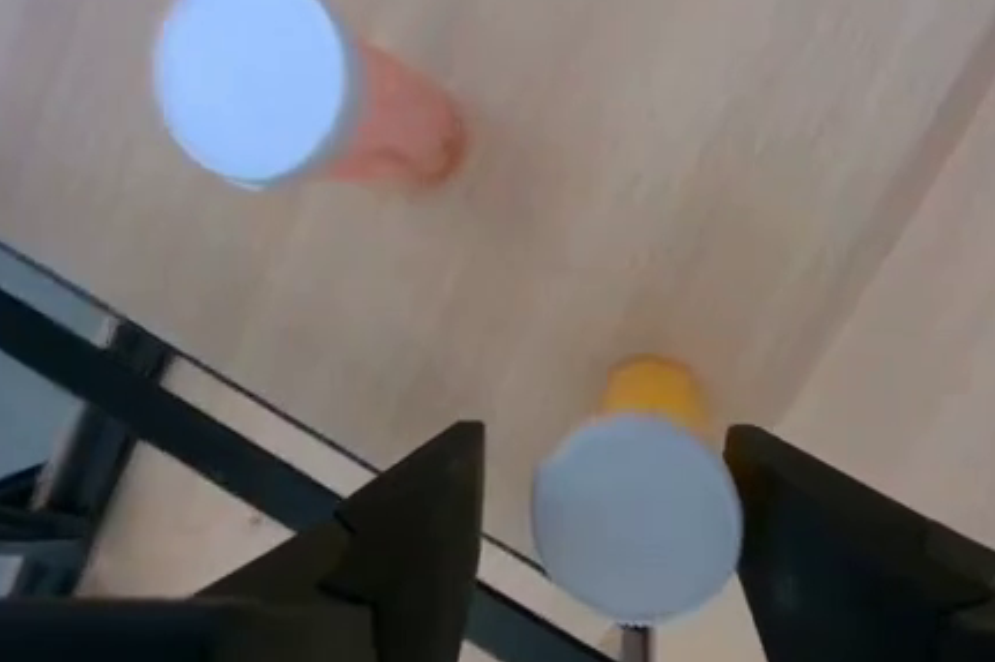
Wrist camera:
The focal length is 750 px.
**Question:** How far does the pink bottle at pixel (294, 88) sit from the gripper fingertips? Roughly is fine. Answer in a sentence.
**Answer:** Measured at the fingertips, my distance to the pink bottle at pixel (294, 88) is 7 cm.

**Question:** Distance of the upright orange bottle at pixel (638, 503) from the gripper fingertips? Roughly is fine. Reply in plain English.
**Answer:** Distance from the fingertips to the upright orange bottle at pixel (638, 503): 3 cm.

